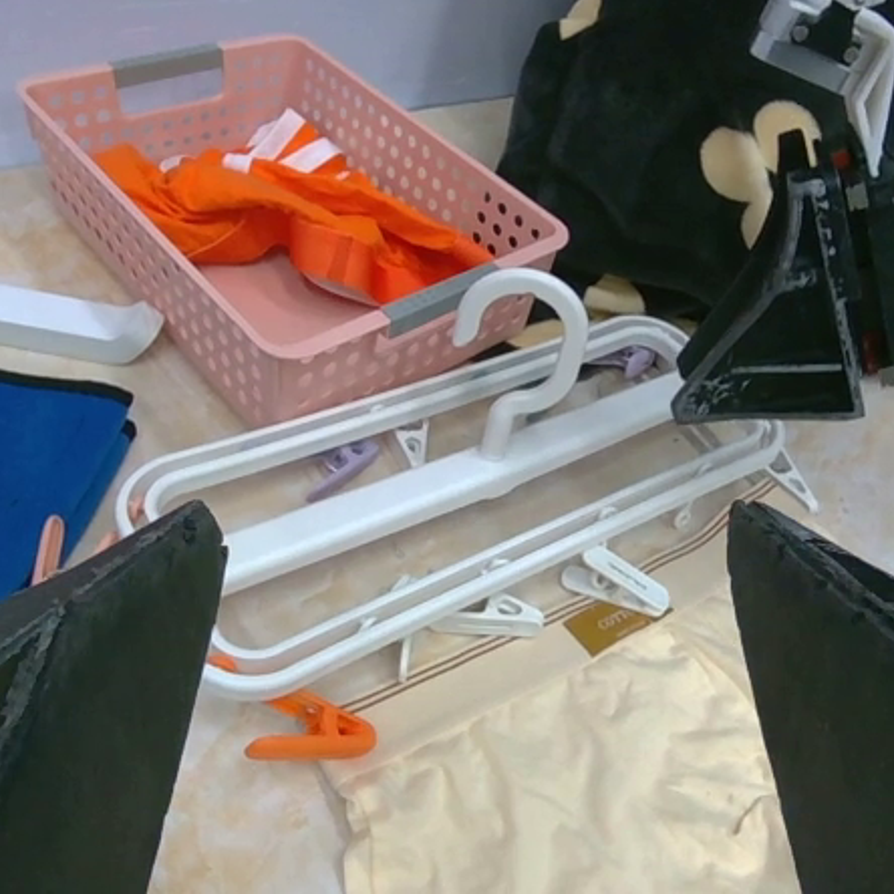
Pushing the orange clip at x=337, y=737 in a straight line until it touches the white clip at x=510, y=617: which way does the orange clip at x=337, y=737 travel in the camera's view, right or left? right
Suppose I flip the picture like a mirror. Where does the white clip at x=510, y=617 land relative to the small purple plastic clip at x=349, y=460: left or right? left
